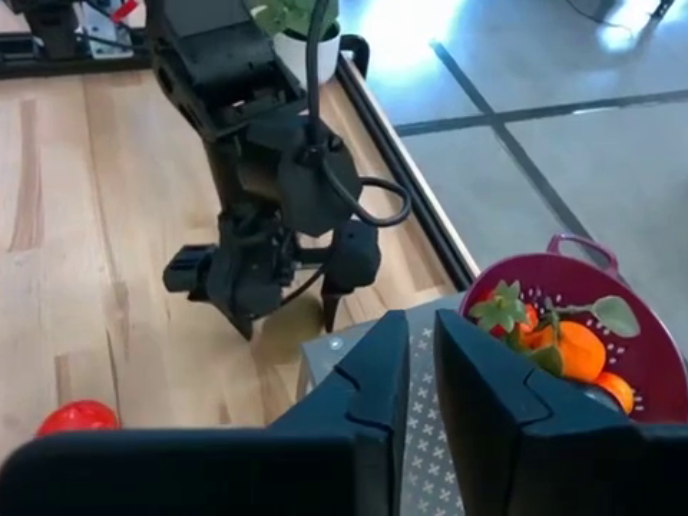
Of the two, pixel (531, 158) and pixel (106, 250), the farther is pixel (531, 158).
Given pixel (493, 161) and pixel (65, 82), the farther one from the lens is pixel (493, 161).
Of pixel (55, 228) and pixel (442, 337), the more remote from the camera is pixel (55, 228).
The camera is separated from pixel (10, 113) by six hundred three millimetres.
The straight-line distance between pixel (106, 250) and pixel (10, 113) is two hundred forty-seven millimetres.
